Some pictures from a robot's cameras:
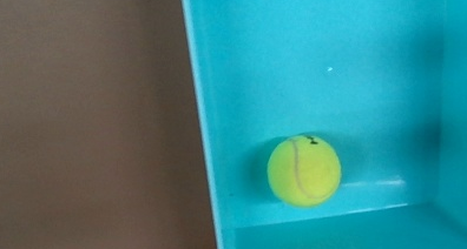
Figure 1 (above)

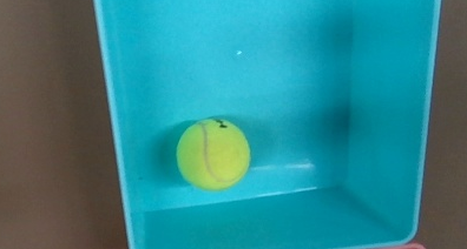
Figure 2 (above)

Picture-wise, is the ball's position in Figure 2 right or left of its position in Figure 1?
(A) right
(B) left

(B) left

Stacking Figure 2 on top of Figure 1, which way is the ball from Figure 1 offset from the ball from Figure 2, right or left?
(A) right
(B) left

(A) right

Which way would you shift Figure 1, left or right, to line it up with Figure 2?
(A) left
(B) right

(A) left

